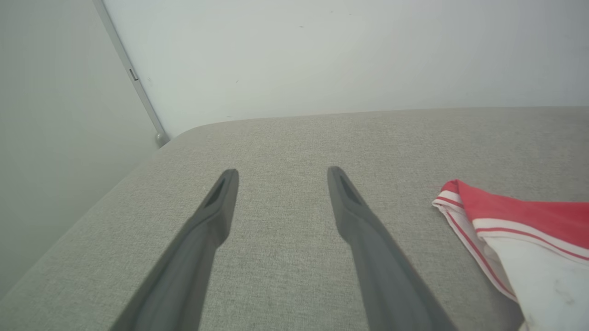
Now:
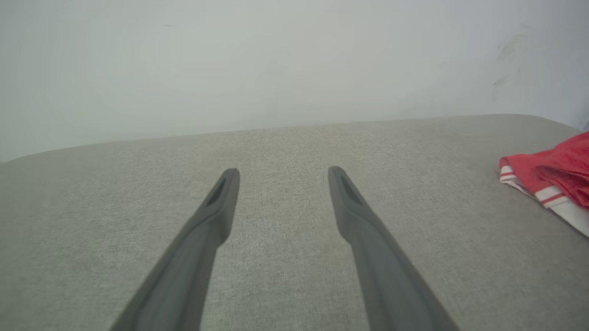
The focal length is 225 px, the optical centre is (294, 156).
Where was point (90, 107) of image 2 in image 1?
[239, 94]
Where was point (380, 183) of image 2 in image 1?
[508, 152]
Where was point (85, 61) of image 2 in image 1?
[242, 59]
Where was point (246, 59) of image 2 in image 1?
[366, 51]
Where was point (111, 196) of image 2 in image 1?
[286, 147]
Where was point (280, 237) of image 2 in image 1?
[421, 179]
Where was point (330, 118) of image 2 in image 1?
[441, 105]
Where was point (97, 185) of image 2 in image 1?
[273, 141]
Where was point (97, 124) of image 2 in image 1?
[242, 107]
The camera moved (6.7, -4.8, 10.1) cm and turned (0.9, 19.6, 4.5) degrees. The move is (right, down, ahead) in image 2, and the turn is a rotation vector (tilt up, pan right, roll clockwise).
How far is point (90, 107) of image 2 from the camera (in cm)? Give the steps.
In image 1: (239, 94)
Lens distortion: too large to triangulate
Depth by eye ≈ 51.5 cm
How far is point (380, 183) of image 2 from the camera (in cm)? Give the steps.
In image 1: (508, 152)
Lens distortion: too large to triangulate
Depth by eye ≈ 25.7 cm
